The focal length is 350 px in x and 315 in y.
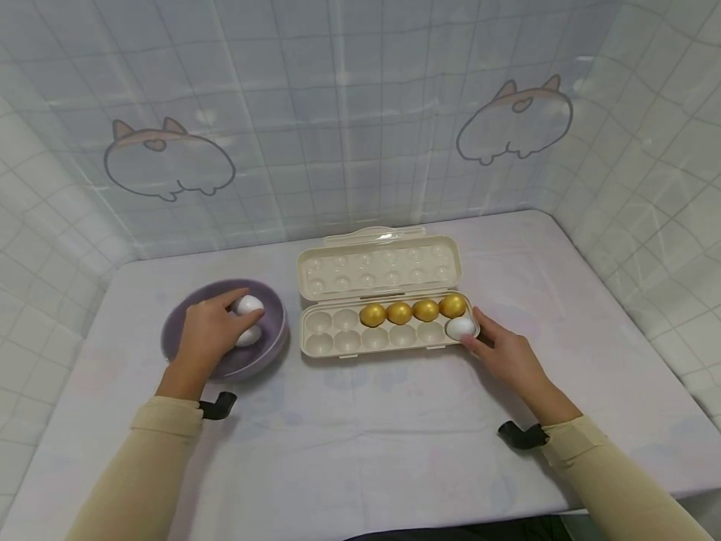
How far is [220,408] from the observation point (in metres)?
0.484

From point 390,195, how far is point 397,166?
0.238 ft

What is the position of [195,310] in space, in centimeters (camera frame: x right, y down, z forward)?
(-23.0, 6.2, 48.5)

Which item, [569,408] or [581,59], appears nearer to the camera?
[569,408]

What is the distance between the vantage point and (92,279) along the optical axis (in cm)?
74.1

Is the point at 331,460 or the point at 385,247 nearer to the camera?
the point at 331,460

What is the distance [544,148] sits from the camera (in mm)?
676

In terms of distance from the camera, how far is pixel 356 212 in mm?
755

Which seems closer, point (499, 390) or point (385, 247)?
point (499, 390)

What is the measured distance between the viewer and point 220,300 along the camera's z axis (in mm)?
508

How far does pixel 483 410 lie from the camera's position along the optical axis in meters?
0.530

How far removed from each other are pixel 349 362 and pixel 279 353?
12.3 centimetres

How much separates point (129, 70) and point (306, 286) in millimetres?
442

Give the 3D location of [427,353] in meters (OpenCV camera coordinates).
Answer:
(0.114, 0.155, 0.591)

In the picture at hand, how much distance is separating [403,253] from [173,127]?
1.480 ft

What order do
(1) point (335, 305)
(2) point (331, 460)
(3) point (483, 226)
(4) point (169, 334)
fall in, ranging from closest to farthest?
(2) point (331, 460), (4) point (169, 334), (1) point (335, 305), (3) point (483, 226)

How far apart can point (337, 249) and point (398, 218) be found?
19.8cm

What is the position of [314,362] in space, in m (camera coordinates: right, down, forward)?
(-0.078, 0.174, 0.599)

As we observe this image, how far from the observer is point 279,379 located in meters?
0.591

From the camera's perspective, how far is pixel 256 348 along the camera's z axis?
60.4 centimetres

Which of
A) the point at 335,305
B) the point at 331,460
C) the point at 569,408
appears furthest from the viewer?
the point at 335,305

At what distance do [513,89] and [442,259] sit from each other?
32.8 cm

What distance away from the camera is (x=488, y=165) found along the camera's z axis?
693 millimetres
